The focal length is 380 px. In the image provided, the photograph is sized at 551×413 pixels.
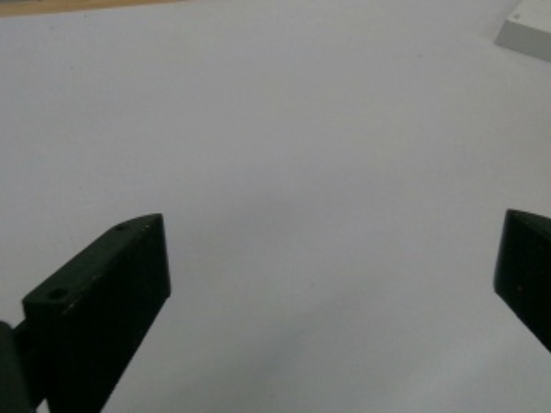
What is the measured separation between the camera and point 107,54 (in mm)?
299

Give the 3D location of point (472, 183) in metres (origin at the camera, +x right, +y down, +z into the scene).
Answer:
(0.119, -0.014, 0.219)

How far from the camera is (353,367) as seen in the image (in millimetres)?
144

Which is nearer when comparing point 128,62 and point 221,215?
point 221,215

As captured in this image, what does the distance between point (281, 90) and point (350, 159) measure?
0.282 ft

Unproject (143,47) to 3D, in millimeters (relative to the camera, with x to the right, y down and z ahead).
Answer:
(-107, -130, 310)

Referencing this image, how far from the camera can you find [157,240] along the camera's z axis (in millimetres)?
91

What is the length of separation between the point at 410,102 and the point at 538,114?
99mm

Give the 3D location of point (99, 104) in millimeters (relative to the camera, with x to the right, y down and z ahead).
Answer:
(-117, -68, 254)

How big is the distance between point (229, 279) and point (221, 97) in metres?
0.148

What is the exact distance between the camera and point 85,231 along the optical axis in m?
0.184

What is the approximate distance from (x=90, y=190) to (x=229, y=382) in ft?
0.414

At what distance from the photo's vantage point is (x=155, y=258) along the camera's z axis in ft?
0.296

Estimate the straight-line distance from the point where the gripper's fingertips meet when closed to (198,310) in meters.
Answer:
0.075

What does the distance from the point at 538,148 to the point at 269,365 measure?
0.230m

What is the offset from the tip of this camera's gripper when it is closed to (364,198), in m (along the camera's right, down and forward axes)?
(0.034, -0.012, 0.093)

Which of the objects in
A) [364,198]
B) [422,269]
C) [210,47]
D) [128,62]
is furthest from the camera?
[210,47]

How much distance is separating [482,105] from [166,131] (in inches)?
9.15

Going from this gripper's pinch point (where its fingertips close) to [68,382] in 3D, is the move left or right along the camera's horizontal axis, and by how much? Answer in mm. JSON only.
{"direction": "left", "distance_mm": 49}

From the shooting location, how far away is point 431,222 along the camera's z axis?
0.196 metres

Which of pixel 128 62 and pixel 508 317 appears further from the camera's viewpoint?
pixel 128 62

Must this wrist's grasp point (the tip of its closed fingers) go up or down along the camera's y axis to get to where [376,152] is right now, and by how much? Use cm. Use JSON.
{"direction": "up", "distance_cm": 4.2}

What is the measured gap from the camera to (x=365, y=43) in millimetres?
336

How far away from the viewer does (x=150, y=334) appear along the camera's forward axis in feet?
0.494

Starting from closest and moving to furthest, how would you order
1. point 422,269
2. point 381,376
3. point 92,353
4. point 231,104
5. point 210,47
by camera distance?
1. point 92,353
2. point 381,376
3. point 422,269
4. point 231,104
5. point 210,47

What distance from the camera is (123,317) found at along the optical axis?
0.247ft

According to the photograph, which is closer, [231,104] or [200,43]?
[231,104]
